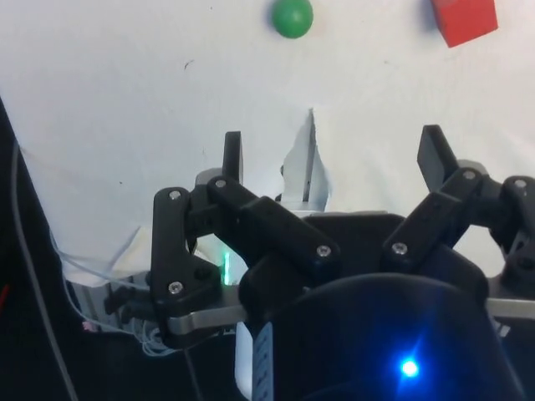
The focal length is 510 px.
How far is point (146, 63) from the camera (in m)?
0.586
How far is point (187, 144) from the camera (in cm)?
66.7
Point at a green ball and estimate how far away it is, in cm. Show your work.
Pixel: (292, 17)
Edge pixels: (269, 19), (313, 19)
Size in the image = 313 - 269 = 44 px
True size ≈ 4.5 cm
Distance from the camera = focal length * true size / size in the image = 510 * 4.5 / 44 = 52.2 cm
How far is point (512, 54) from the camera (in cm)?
57.9
